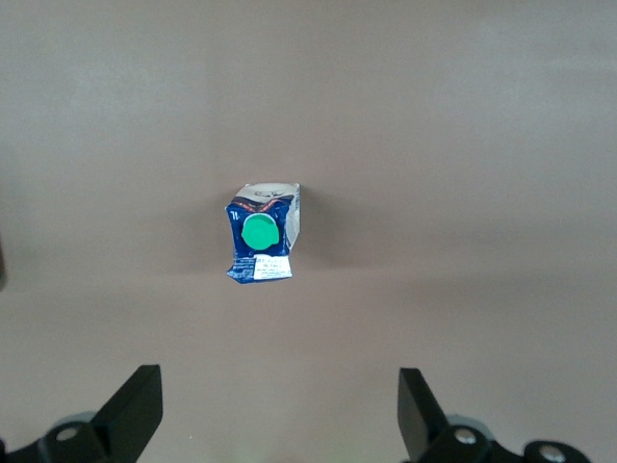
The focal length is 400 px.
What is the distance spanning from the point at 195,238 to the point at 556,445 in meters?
0.53

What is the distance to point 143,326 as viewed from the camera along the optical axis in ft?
1.98

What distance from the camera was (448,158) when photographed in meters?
0.55

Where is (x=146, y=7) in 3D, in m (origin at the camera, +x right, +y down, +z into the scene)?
(-0.206, -0.284, 0.508)

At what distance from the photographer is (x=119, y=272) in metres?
0.58

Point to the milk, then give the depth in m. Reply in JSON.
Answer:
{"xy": [263, 233], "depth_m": 0.372}

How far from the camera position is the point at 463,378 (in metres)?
0.62

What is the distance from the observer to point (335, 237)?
57.4cm

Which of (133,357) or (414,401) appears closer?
(414,401)

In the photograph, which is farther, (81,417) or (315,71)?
(81,417)

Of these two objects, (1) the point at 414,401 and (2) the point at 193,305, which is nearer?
(1) the point at 414,401

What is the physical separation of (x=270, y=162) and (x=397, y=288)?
0.849ft

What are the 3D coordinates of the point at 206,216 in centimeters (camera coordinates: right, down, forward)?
(-14.3, -2.0, 56.7)

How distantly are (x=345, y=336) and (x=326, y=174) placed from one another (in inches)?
9.66

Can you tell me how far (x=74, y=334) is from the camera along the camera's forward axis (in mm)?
607

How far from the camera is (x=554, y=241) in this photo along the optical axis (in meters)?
0.57

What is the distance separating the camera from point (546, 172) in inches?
21.79
